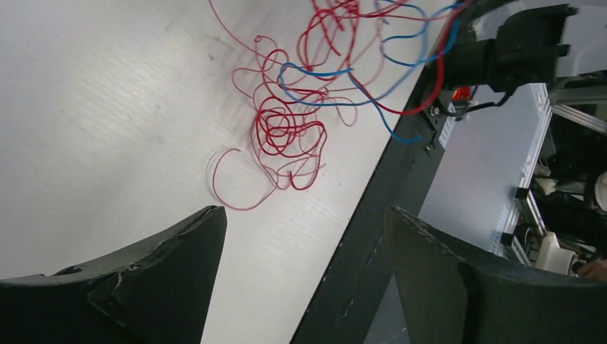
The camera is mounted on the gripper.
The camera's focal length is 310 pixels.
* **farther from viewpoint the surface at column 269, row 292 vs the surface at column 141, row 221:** the surface at column 269, row 292
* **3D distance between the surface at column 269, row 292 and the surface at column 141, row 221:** 14.8 cm
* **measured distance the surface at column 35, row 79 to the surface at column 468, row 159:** 61.0 cm
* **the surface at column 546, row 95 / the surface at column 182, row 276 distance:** 106.2 cm
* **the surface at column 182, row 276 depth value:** 9.8 cm
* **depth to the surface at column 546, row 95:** 84.7 cm
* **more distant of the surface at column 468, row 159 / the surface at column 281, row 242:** the surface at column 468, row 159
